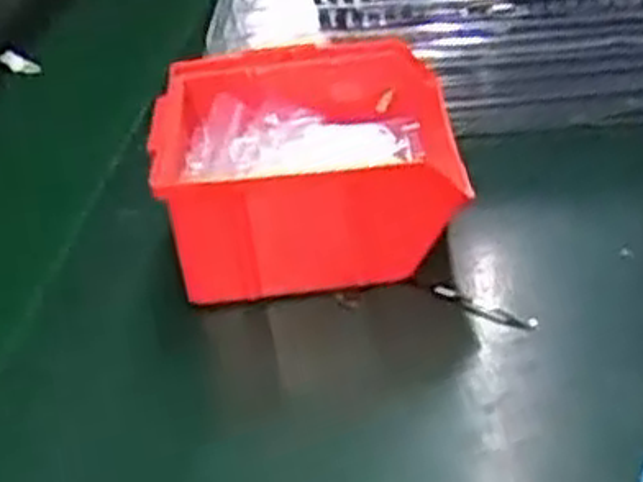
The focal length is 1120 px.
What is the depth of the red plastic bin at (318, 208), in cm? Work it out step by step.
Edge pixels: (147, 178), (469, 176)
Real size: about 15.5 cm
Size in pixels = sqrt((469 - 147)^2 + (178 - 176)^2) = 322 px
Depth = focal length * real size / size in pixels = 1120 * 15.5 / 322 = 53.9 cm
